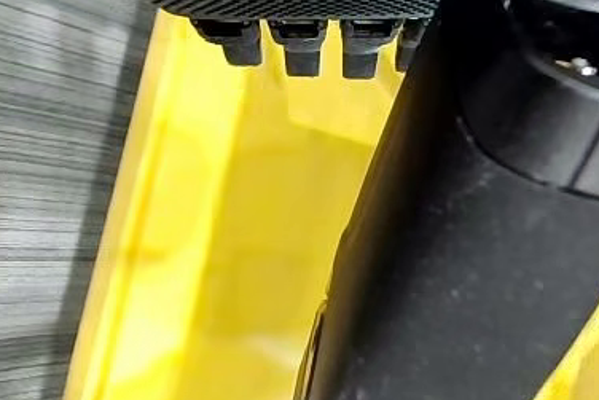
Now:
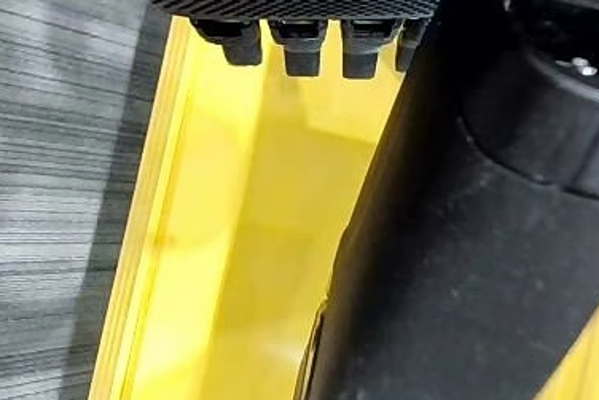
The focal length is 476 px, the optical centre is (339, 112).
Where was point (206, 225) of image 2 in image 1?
[186, 212]
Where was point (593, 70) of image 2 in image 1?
on the gripper
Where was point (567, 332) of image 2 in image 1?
on the gripper
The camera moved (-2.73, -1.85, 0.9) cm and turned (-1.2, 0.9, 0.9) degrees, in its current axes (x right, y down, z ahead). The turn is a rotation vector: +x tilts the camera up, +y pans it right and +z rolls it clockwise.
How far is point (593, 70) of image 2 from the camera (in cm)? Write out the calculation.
Match in image 1: it moves with the camera, so can't triangulate
Estimated depth ≈ 6.0 cm
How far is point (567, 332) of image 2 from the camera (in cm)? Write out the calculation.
Match in image 1: it moves with the camera, so can't triangulate
Estimated depth ≈ 7.6 cm
